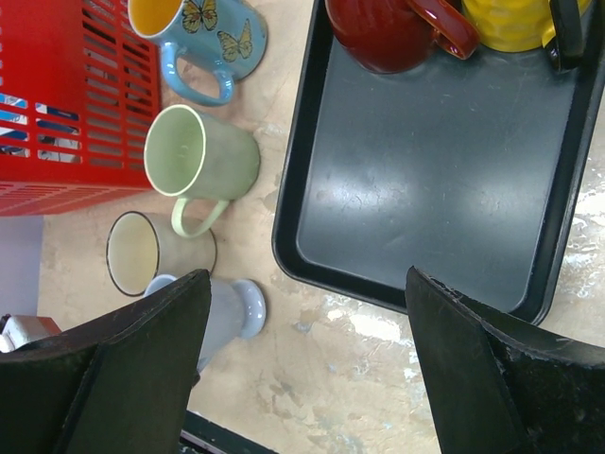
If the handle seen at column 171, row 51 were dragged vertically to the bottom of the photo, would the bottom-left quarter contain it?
Yes

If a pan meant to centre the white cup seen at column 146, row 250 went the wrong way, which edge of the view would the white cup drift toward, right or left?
Left

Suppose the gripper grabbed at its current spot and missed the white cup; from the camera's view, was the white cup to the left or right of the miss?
Left

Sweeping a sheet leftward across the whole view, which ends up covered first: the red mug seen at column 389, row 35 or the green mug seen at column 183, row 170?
The red mug

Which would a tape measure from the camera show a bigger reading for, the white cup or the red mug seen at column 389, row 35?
The white cup

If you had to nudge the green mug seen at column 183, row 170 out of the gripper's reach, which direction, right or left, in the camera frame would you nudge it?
Left

